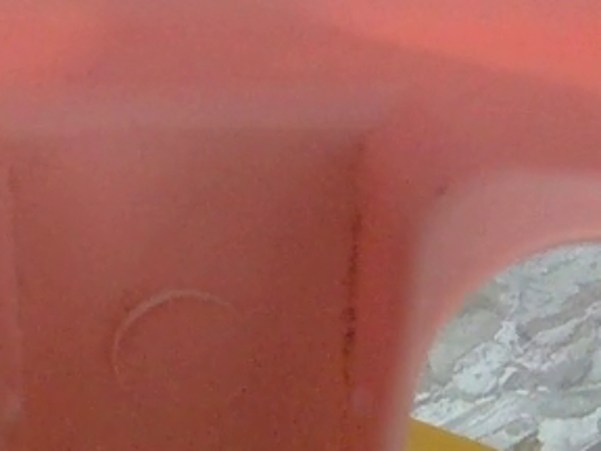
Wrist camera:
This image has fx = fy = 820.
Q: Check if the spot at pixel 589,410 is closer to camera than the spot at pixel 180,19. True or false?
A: False.
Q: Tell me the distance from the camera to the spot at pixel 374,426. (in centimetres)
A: 5.7 cm.
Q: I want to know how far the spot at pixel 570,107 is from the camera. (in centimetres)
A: 5.4 cm.
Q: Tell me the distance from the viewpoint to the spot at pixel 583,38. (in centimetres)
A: 6.1 cm.
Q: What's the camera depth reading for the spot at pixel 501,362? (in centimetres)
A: 26.3 cm.
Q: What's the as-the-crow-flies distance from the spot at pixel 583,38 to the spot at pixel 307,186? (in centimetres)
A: 2.4 cm.
